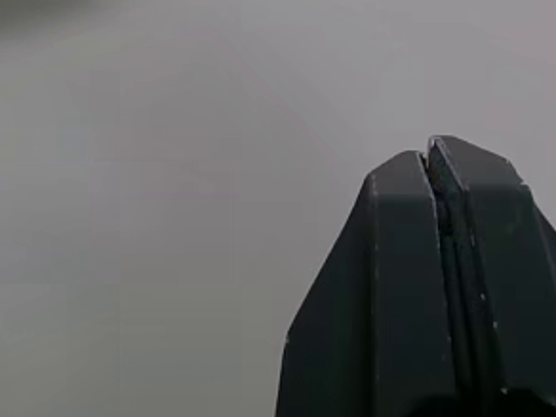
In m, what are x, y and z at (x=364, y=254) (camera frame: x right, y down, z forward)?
(0.008, 0.004, 0.072)

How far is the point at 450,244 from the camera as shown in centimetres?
7.2

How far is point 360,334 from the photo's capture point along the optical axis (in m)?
0.07

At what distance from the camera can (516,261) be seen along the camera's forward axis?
66 mm

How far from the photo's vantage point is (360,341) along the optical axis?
6.5 centimetres

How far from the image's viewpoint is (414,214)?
2.86 inches

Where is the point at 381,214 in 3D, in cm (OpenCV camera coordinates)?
(1.0, 0.1, 7.3)

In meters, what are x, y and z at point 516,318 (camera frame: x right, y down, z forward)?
(0.020, 0.009, 0.062)

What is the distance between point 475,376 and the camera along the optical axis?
0.06 meters

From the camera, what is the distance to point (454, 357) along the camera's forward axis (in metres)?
0.06

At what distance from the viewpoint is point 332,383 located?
0.205 ft

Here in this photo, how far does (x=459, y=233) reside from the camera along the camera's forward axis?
7.1 cm
